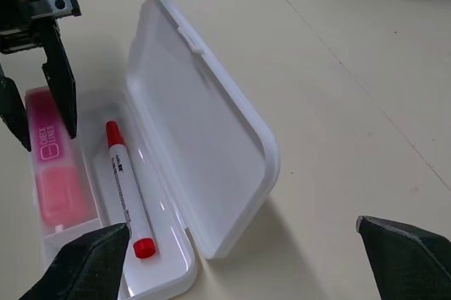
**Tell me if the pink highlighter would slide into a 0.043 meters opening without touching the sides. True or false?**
true

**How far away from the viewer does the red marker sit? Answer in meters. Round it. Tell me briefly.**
About 0.23 meters from the camera.

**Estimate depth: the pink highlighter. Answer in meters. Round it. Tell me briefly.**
Roughly 0.21 meters.

